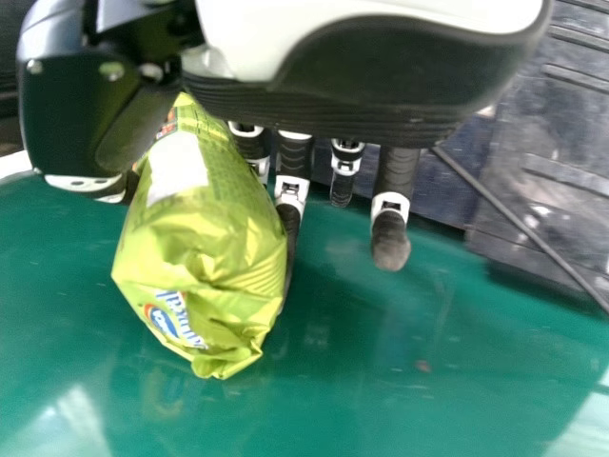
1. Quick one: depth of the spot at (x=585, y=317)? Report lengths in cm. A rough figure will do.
approx. 14 cm
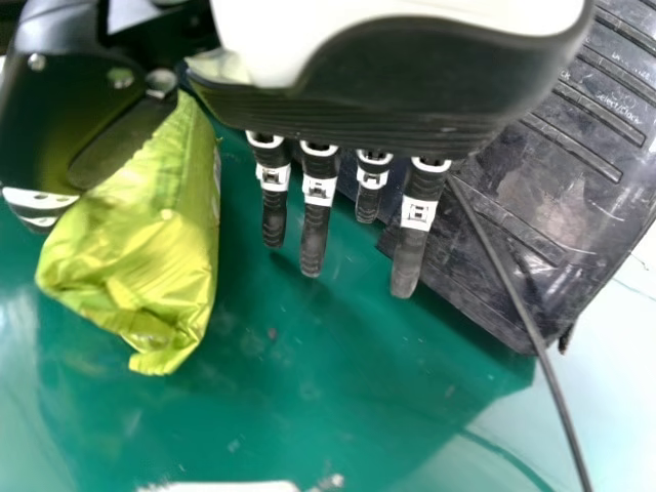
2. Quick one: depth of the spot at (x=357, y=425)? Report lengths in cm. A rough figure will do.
approx. 12 cm
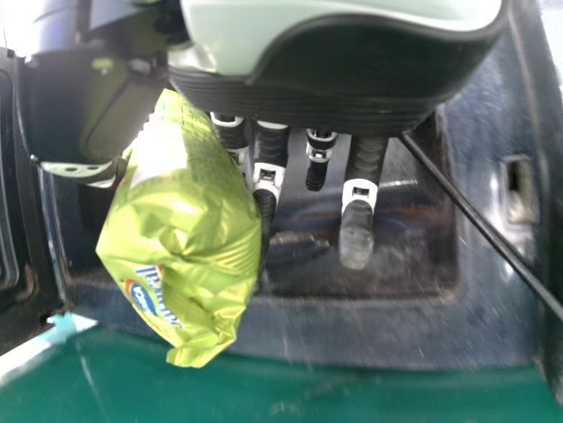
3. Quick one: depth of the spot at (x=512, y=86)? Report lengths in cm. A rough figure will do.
approx. 11 cm
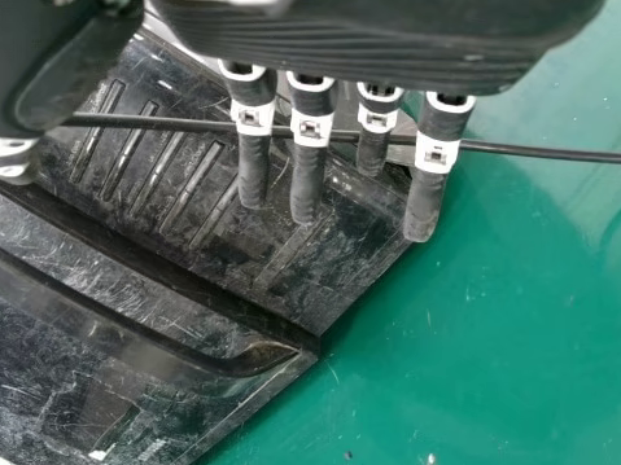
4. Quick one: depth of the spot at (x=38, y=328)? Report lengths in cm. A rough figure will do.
approx. 26 cm
